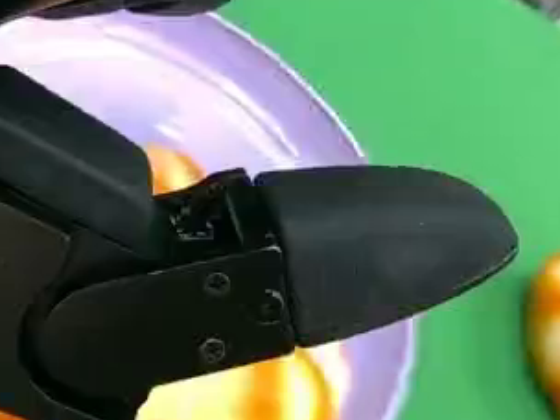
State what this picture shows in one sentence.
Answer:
The picture shows a black robotic gripper over a light purple plate holding orange-yellow items on a green surface.
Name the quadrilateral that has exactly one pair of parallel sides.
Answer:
A trapezoid (trapezium in British English)
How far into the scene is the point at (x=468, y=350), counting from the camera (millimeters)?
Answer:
291
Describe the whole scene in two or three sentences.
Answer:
A black mechanical gripper finger with visible screws reaches across the view above a pale purple plate. Orange and yellowish items, partly hidden by the gripper, are on the plate, and another orange-brown item sits at the right edge. The surface underneath is bright green.
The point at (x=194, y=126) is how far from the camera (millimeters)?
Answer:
273
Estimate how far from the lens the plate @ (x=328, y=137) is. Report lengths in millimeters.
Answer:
283
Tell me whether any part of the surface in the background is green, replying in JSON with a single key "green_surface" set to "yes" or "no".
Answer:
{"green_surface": "yes"}
